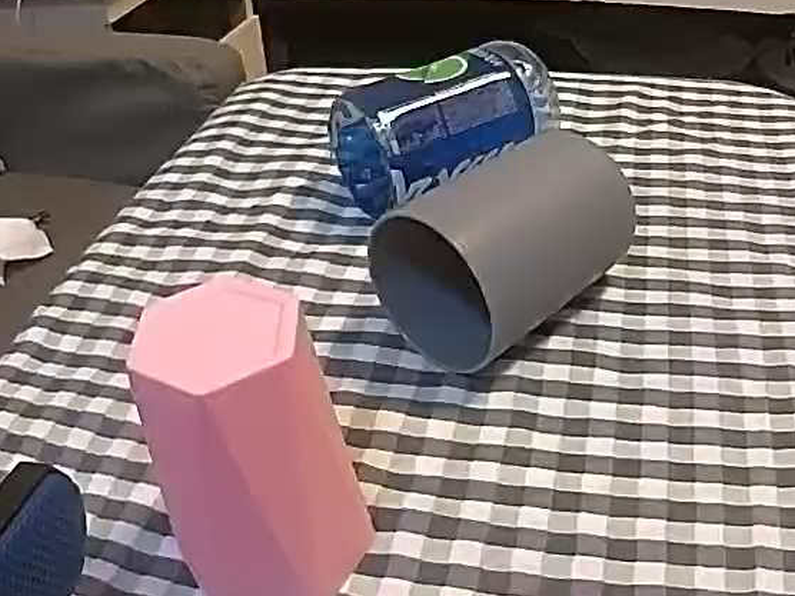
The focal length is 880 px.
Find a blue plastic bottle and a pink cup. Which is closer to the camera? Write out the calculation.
Blue plastic bottle: at (421, 127), depth ≈ 43.8 cm
Pink cup: at (253, 469), depth ≈ 23.2 cm
Depths: 23.2 < 43.8
Closer: pink cup
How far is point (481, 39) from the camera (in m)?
1.993
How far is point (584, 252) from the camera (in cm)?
36.3
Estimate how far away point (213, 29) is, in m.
1.545
